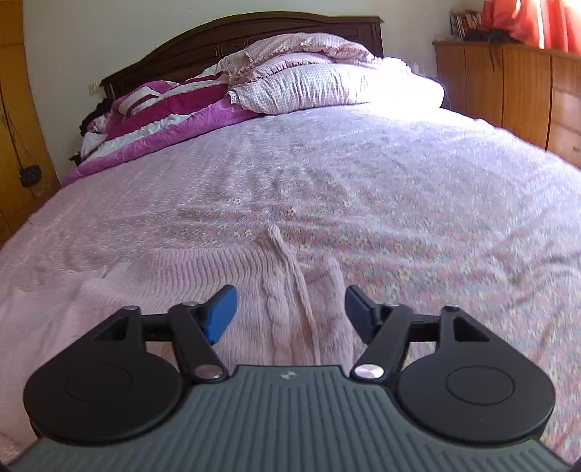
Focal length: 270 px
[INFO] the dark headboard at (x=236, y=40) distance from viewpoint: 1552 mm
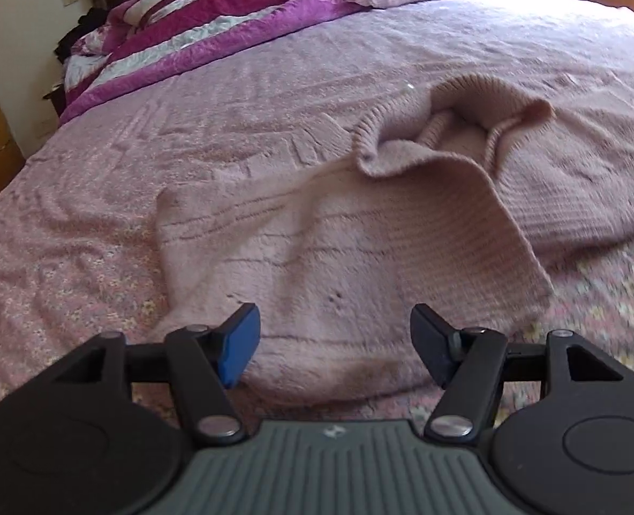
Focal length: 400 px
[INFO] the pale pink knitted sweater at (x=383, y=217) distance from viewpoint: 211 mm
